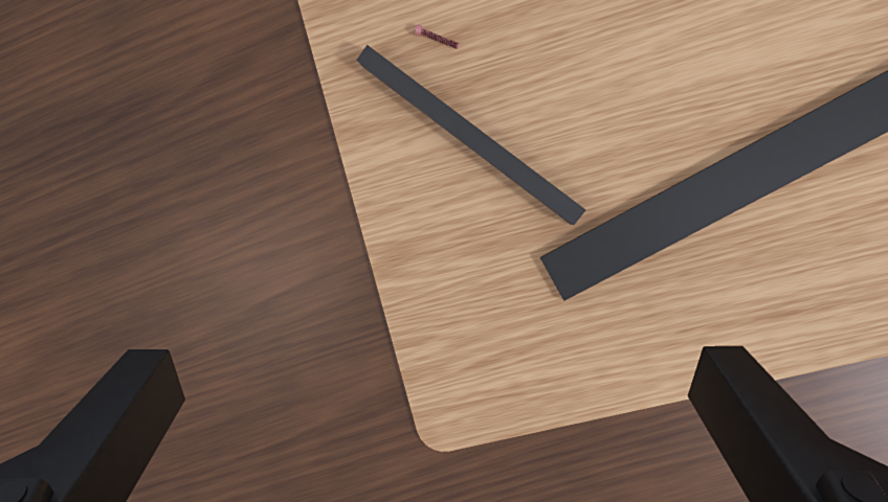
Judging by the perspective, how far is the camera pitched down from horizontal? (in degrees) about 83°
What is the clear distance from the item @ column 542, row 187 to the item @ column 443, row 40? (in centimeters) about 1.7 cm
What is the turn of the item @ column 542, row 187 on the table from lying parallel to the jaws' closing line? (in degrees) about 38°
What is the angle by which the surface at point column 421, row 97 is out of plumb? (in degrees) about 90°
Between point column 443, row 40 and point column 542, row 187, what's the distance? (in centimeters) about 8.0 cm
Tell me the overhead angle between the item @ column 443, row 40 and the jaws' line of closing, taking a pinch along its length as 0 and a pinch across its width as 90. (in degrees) about 23°
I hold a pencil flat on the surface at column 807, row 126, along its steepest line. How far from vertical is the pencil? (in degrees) about 90°
